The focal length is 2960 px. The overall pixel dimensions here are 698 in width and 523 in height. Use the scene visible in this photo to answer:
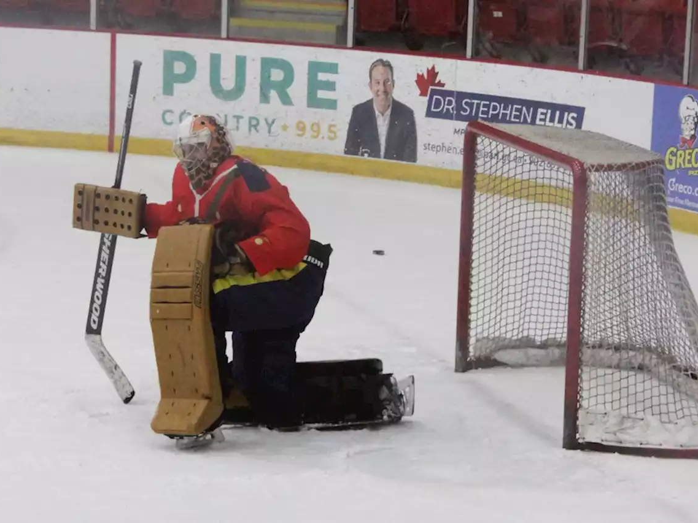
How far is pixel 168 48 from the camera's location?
21.7m

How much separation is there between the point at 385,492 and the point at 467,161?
10.7 feet

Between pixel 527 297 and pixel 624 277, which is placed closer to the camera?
pixel 624 277

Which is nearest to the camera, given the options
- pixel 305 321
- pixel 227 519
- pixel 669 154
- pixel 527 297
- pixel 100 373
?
pixel 227 519

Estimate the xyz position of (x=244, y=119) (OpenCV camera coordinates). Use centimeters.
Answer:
(-76, -103, 2134)

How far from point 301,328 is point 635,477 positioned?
3.83 ft

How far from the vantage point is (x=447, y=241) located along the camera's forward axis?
16159mm

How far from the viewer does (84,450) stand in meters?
8.45

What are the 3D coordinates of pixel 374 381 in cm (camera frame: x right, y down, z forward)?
(8, 37, 906)

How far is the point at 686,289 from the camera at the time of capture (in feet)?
30.3

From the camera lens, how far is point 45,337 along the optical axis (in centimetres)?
1137

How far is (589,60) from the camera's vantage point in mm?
18444

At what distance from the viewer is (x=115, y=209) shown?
8700 mm

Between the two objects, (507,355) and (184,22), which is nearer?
(507,355)

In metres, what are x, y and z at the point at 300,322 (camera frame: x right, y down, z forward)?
(-0.14, 0.18, 8.60)

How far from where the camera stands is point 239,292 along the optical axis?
27.0 feet

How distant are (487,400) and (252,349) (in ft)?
4.31

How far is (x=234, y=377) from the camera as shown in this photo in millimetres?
9038

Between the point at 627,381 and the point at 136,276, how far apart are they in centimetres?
467

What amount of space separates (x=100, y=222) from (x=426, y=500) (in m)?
1.60

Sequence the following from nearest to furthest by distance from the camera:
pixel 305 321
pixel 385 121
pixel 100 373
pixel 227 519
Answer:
pixel 227 519, pixel 305 321, pixel 100 373, pixel 385 121

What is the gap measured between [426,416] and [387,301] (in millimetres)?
3647

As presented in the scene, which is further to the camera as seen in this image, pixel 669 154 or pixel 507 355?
pixel 669 154
